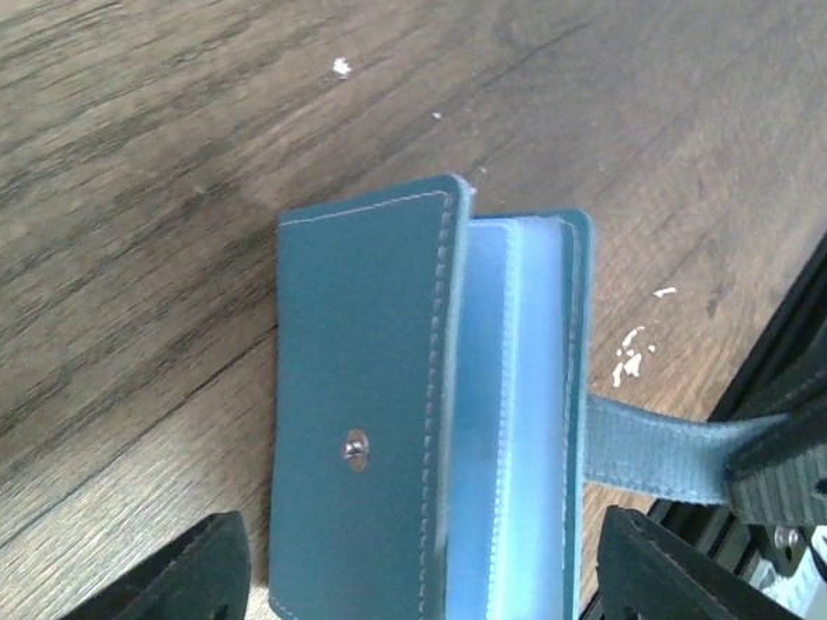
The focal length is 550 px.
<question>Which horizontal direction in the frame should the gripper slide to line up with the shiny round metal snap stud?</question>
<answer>left</answer>
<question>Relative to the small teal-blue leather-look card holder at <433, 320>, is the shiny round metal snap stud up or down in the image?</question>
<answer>down</answer>
